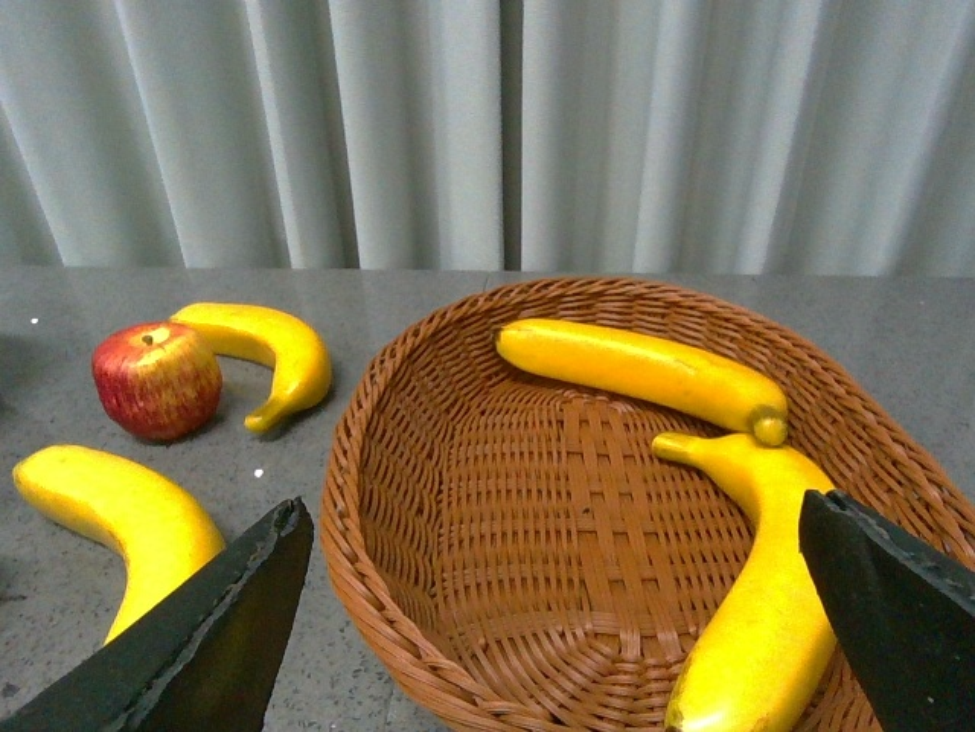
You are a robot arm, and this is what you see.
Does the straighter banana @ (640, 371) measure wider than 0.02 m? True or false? true
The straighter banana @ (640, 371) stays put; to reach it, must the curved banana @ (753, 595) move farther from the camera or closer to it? farther
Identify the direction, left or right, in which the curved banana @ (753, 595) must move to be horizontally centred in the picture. left
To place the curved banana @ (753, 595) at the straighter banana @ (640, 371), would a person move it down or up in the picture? up
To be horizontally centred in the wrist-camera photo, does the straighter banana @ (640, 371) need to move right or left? left
